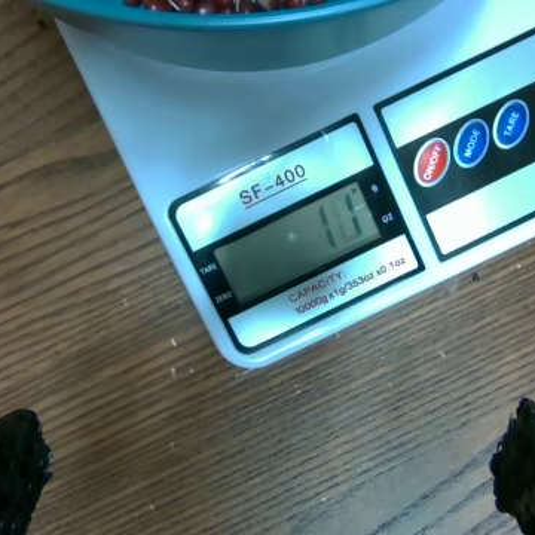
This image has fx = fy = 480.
Q1. Could you work out how far sideways the hand has to go to line up with the scale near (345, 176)?
A1. Right by 0.8 inches

Q2. Robot self-check: advance 2 inches in gripper direction; still short of the scale?
A2. Yes

